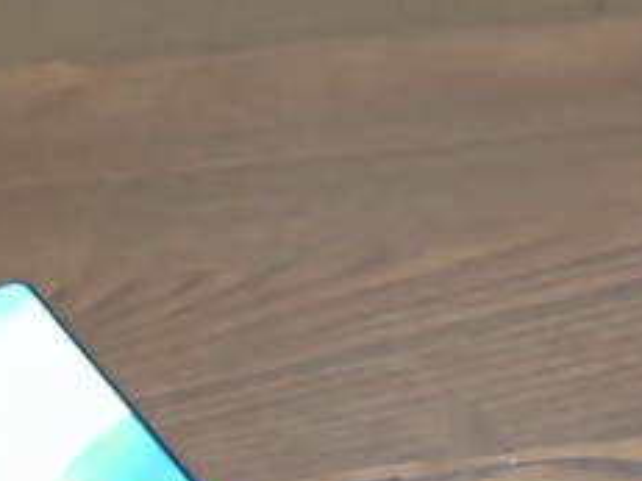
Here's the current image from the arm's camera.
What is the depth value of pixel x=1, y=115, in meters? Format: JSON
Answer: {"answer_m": 0.534}
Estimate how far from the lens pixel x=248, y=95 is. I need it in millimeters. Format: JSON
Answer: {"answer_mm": 547}
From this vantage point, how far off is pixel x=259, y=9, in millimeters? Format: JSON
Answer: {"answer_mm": 597}
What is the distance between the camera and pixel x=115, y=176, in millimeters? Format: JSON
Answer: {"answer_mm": 473}
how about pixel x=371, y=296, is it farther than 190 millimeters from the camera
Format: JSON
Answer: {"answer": true}
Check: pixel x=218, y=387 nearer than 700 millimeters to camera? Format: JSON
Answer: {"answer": true}
